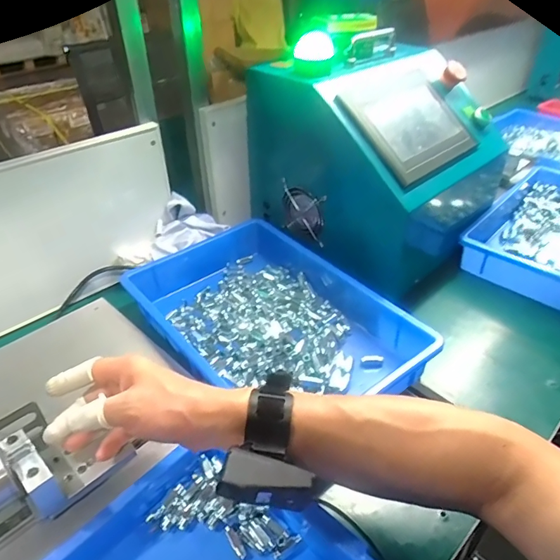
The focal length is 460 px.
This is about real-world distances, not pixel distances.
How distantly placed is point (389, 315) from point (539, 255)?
1.259 feet

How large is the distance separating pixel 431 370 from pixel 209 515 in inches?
12.32

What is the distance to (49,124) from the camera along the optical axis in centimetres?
215.0

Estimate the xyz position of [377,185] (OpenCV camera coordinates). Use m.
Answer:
(0.122, -0.119, 0.575)

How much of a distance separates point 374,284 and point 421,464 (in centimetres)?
36.0

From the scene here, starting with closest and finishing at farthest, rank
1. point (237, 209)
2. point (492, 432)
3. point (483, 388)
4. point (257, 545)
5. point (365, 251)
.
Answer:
point (492, 432) < point (257, 545) < point (483, 388) < point (365, 251) < point (237, 209)

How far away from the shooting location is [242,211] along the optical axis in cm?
80.3

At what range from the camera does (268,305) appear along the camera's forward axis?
0.616 m

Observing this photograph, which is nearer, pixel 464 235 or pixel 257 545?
pixel 257 545

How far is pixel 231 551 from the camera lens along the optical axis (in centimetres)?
40.5

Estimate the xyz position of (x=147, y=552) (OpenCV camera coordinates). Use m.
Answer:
(-0.118, 0.241, 0.407)

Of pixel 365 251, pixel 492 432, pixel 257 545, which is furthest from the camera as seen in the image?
pixel 365 251

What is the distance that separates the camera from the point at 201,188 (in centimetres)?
76.2

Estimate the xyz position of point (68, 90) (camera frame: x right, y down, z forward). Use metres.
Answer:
(-1.104, -0.985, 2.388)

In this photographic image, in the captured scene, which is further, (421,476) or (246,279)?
(246,279)

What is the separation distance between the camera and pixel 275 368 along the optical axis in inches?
21.38

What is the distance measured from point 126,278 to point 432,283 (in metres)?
0.443

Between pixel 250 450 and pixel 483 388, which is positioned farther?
pixel 483 388

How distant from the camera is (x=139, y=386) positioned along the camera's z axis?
1.206ft

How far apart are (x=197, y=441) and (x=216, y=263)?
1.266ft

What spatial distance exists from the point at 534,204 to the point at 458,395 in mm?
519

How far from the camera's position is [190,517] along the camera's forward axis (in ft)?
1.393

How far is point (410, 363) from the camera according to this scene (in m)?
0.541
